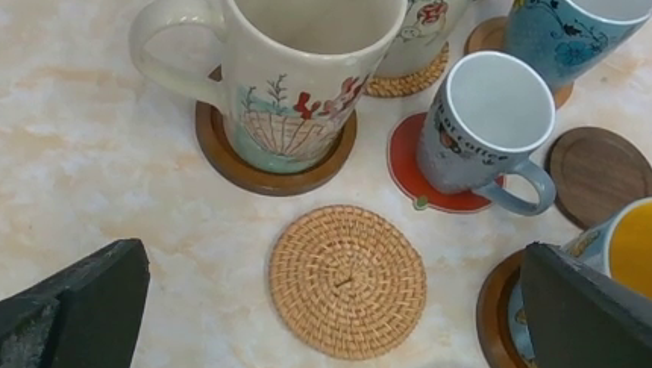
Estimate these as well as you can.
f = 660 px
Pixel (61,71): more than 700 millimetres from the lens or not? no
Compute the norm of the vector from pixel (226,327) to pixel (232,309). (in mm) about 11 millimetres
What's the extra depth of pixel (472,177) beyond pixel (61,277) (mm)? about 292 millimetres
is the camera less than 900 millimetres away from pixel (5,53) yes
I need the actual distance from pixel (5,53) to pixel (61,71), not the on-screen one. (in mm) about 39 millimetres
